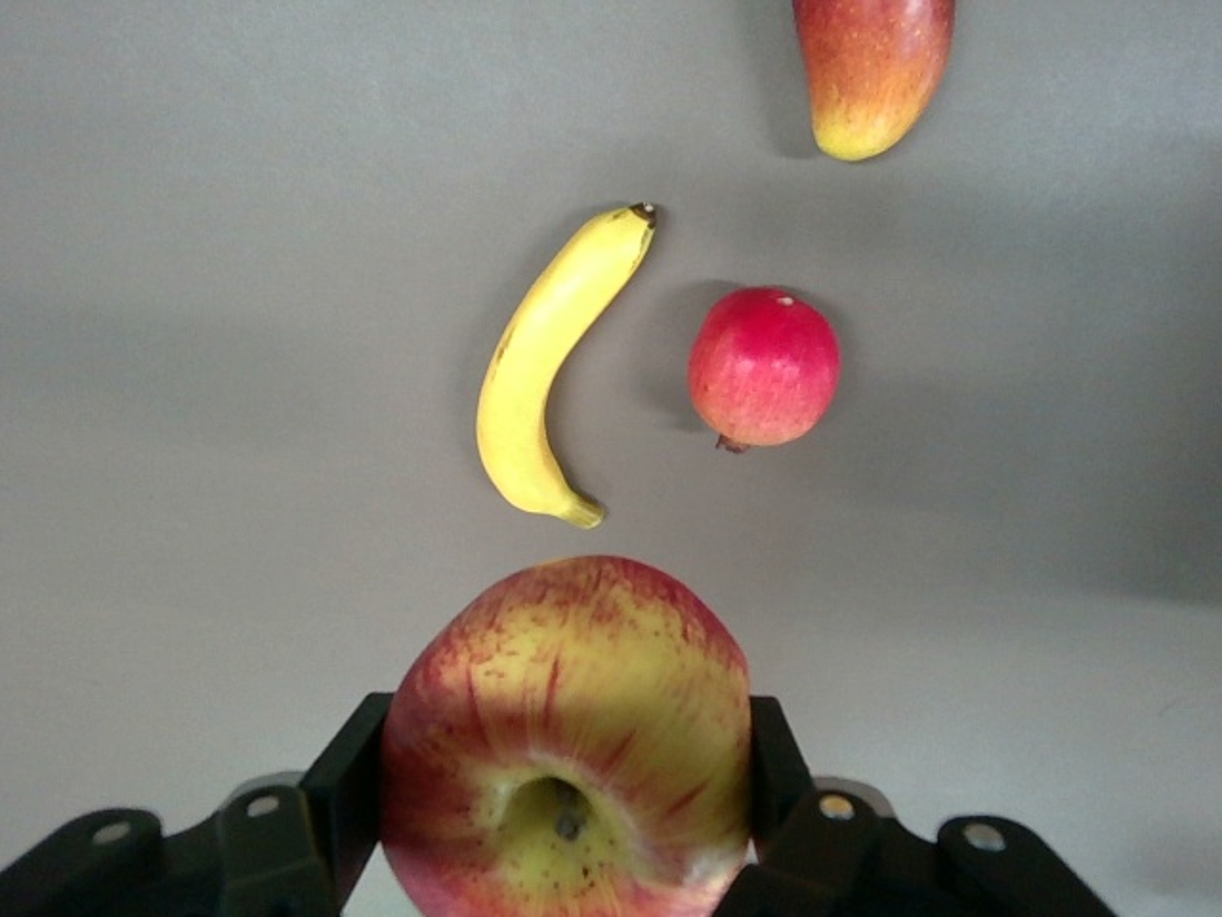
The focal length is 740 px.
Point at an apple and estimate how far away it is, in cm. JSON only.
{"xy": [566, 736], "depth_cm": 11.9}
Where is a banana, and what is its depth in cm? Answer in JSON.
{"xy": [600, 258], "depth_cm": 36.8}
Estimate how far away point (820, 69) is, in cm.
32.5
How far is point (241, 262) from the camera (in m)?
0.411
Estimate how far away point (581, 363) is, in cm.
42.8
